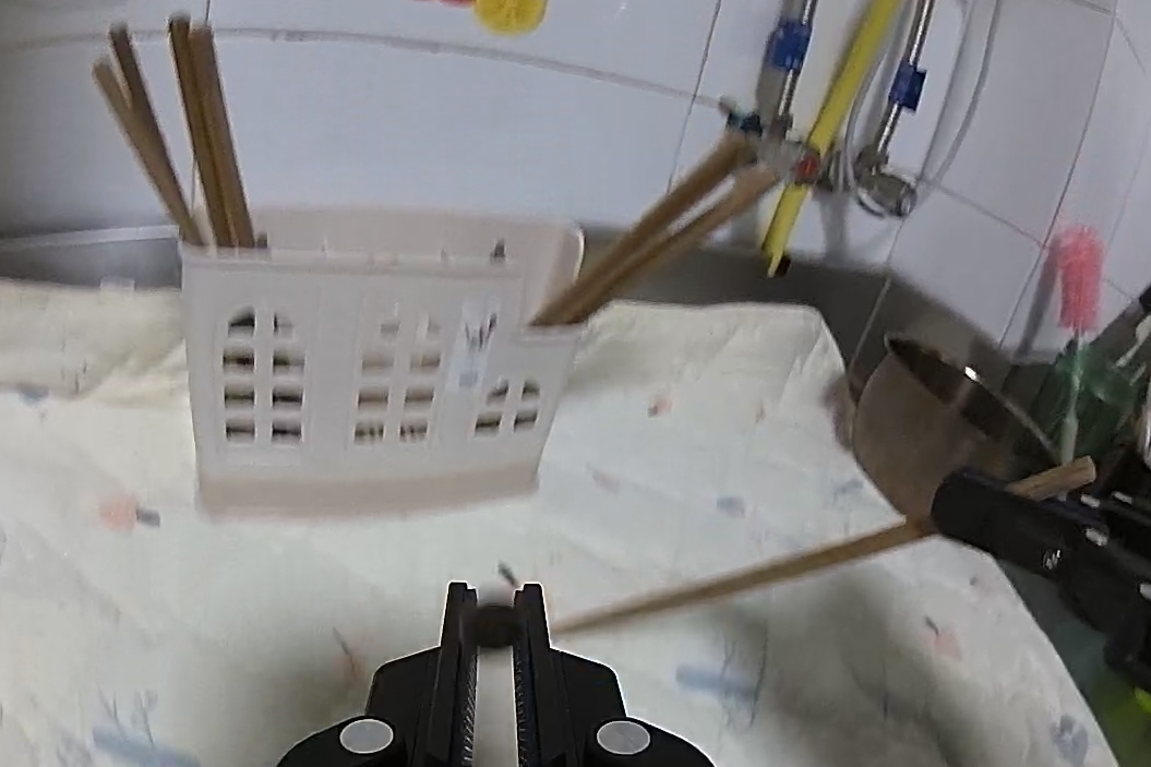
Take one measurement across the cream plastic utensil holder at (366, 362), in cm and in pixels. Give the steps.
Actual size: about 15.3 cm
Edge pixels: (382, 210), (382, 511)
Apparent size = 511 - 210 = 301 px
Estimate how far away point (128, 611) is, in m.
0.259
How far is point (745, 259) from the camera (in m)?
0.507
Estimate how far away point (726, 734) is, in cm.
27.0
